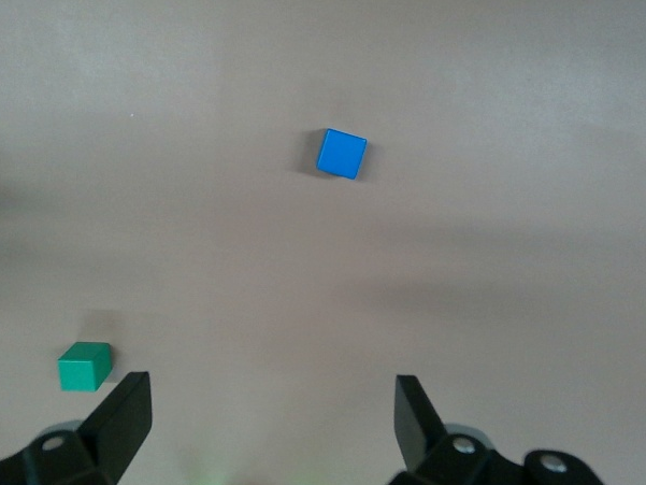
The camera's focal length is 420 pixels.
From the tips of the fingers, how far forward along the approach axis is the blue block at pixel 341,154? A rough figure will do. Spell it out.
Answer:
Three hundred forty-seven millimetres.
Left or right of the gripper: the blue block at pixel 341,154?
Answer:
Right.
